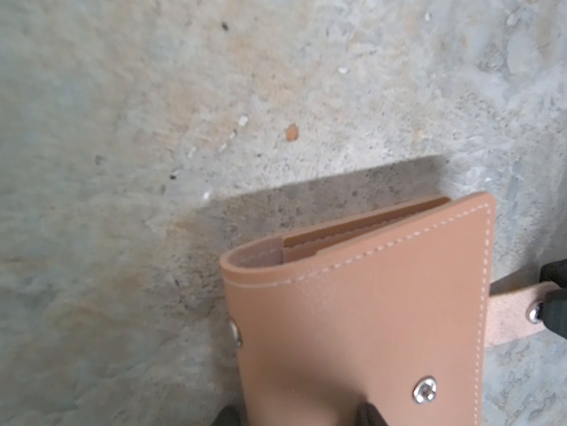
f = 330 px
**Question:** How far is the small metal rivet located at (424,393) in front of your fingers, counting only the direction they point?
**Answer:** Depth-wise, along the approach, the small metal rivet located at (424,393) lies in front of the fingers by 0.9 centimeters.

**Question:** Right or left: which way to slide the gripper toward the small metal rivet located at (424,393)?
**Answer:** In the photo, the small metal rivet located at (424,393) is found to the right of the gripper.

